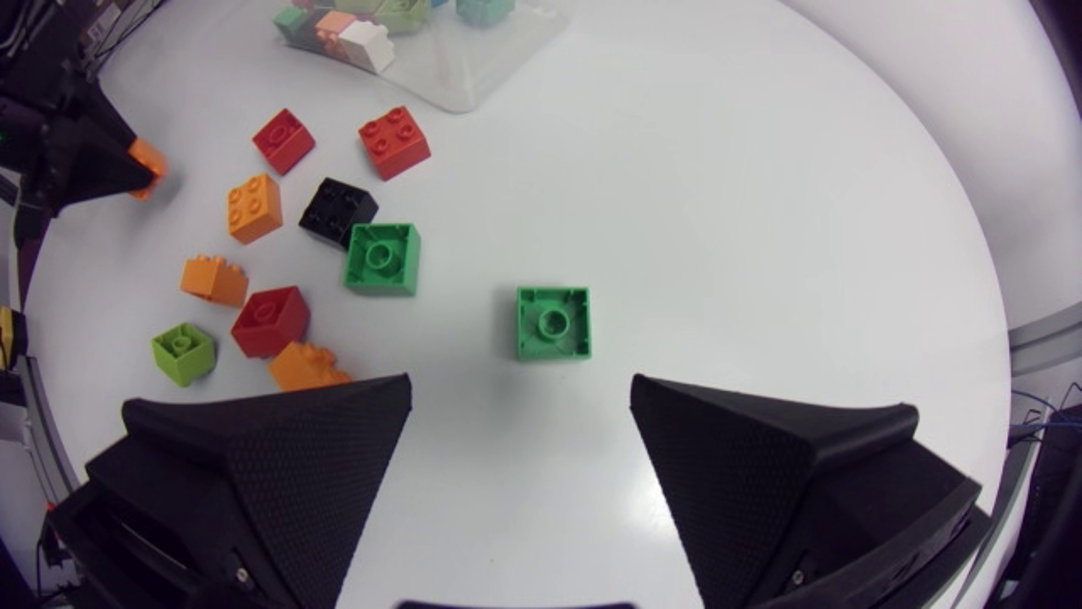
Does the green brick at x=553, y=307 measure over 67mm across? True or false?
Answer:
false
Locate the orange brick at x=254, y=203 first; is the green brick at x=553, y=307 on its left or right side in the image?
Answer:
right
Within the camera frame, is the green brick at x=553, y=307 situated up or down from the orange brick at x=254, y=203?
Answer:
down
